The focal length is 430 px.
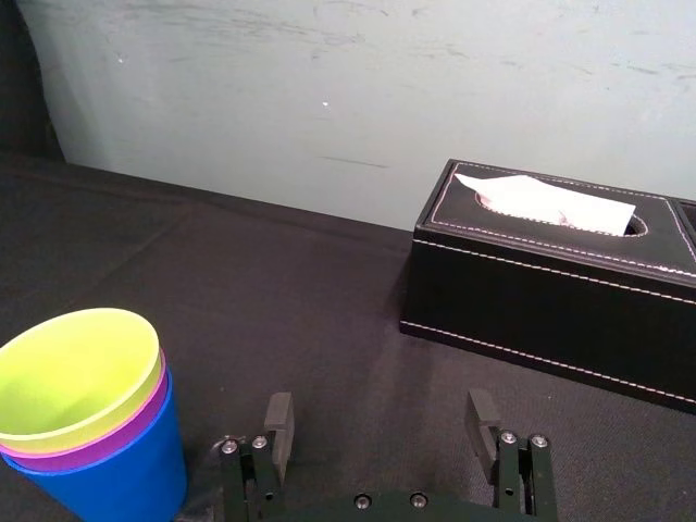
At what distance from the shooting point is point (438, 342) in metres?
0.324

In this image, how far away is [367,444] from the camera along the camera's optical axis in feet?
0.838

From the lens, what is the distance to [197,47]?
703 millimetres

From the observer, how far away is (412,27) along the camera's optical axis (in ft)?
1.907

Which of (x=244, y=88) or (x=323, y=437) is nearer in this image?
(x=323, y=437)

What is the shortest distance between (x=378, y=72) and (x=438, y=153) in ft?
0.493

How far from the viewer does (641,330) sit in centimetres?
25.9

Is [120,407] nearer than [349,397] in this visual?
Yes

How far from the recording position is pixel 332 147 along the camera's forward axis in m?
0.718

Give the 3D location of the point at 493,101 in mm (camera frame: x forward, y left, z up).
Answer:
(597, -197, 233)

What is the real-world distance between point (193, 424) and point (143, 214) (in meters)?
0.285

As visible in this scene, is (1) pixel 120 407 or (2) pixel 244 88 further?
(2) pixel 244 88

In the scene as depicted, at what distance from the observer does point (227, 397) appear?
0.914ft

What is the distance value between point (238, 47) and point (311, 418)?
2.055ft

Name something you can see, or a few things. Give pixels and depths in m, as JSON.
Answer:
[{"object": "yellow-green cup", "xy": [76, 371], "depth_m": 0.193}]

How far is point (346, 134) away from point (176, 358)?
0.498 m

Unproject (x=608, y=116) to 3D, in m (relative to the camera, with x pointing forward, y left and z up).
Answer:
(0.559, -0.337, 0.199)

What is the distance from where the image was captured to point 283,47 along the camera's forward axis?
2.148ft
